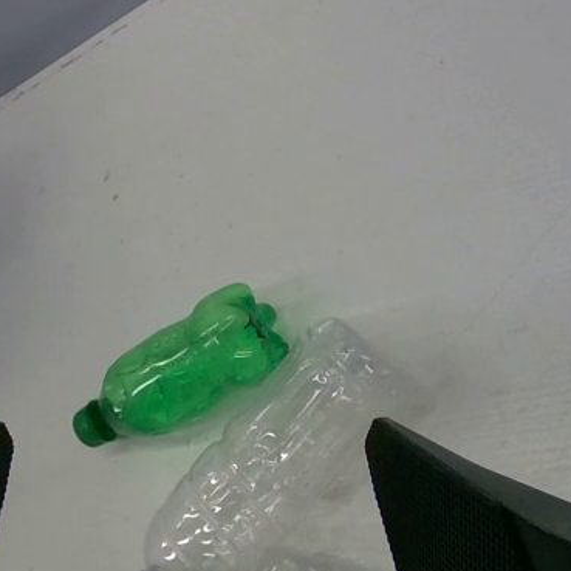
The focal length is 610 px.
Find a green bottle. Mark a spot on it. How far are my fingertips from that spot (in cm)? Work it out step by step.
Where the fingertips would meet: at (189, 417), depth: about 14.9 cm
Green bottle: at (225, 348), depth: about 35.7 cm
Forward = object depth - fingertip depth = 35.7 - 14.9 = 20.8 cm
Right of the fingertips: about 1.9 cm
Down from the fingertips: about -1.5 cm
Straight-line distance = sqrt(forward^2 + right^2 + down^2) = sqrt(20.8^2 + 1.9^2 + (-1.5)^2) = 20.9 cm
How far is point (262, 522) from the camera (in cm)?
35.5
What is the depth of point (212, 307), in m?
0.363
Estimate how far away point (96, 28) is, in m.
0.630
